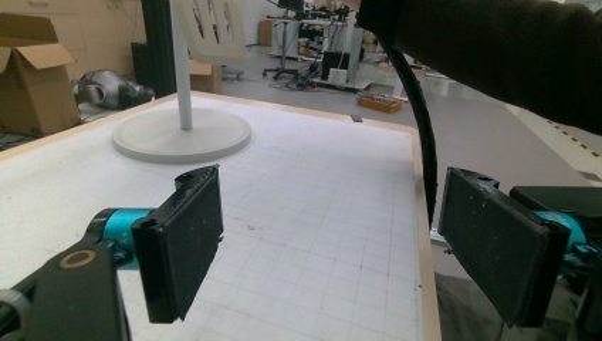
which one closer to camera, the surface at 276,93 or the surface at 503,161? The surface at 503,161
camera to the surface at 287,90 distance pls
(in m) 3.40 m
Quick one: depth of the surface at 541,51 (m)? 0.30 m
